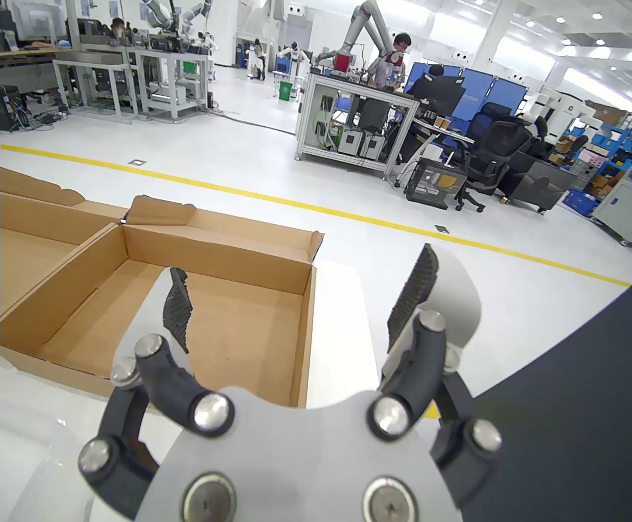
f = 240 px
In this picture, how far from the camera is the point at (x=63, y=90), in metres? 2.839 metres
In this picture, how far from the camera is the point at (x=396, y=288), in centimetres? 152.8 centimetres
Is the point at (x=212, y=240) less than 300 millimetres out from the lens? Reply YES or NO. NO
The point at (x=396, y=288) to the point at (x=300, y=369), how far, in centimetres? 140.9 centimetres
